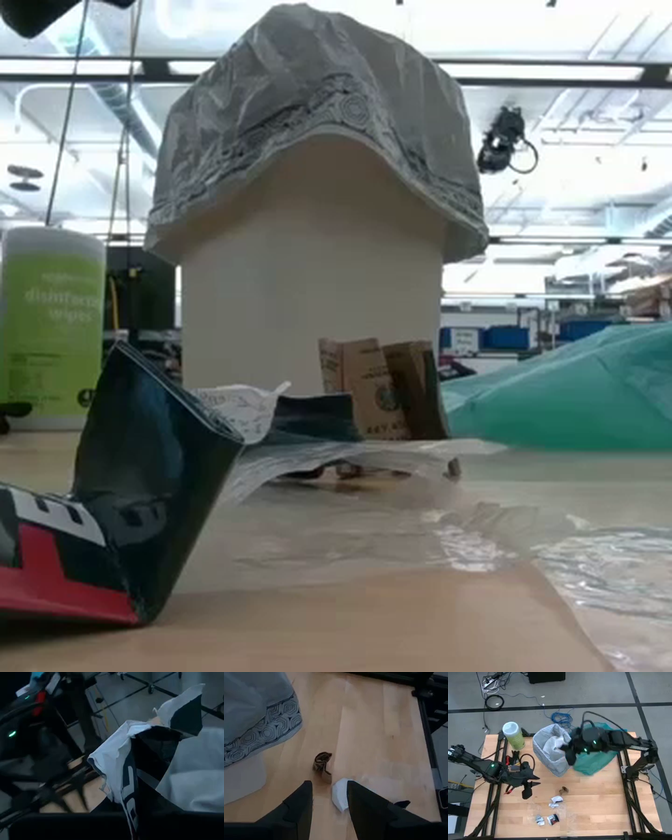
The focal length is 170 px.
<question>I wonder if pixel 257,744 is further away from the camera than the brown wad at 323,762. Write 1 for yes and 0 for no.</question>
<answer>0</answer>
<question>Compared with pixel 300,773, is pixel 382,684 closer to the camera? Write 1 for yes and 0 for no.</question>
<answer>0</answer>
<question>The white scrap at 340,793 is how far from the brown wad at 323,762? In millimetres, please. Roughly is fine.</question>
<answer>roughly 78 millimeters</answer>
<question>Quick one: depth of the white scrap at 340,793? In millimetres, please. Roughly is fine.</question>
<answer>roughly 355 millimeters</answer>
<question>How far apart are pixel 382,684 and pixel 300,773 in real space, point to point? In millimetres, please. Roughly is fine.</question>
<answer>roughly 454 millimeters</answer>
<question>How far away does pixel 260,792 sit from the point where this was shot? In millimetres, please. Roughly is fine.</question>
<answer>roughly 333 millimeters</answer>
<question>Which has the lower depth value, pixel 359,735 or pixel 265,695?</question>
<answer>pixel 265,695</answer>
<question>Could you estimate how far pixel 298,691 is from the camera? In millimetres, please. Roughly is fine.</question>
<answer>roughly 515 millimeters</answer>
